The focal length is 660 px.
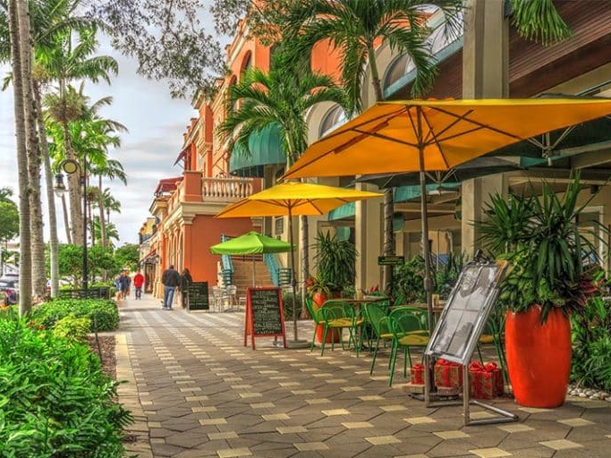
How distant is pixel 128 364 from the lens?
8.80 meters

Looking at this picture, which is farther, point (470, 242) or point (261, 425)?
point (470, 242)

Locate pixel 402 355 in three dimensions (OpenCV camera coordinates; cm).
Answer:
(137, 179, 935)

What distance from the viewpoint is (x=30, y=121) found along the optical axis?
44.7ft

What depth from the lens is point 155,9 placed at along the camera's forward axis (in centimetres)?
954

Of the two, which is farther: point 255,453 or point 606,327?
point 606,327

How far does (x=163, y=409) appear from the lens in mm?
5923

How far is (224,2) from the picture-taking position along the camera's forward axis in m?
9.59

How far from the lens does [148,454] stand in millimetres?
4266

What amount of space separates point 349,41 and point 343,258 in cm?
454

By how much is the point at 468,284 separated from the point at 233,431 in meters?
2.27

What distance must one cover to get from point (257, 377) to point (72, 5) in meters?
13.7

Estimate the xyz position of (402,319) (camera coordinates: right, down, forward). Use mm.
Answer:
(1098, 1032, 7519)

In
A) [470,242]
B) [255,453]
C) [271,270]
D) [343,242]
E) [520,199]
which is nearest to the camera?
[255,453]

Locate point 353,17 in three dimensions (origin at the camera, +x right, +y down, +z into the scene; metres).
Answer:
(0.76, -3.32, 10.37)

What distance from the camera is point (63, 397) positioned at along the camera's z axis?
2.60 meters

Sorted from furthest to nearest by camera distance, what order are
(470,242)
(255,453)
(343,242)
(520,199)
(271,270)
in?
(271,270), (343,242), (470,242), (520,199), (255,453)

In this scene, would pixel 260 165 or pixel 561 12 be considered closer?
pixel 561 12

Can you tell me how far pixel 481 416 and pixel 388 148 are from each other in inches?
108

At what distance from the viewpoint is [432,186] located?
12975 millimetres

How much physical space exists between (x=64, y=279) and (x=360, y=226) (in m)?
13.4

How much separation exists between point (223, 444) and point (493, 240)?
3.20m

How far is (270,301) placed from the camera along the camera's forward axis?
10750 mm
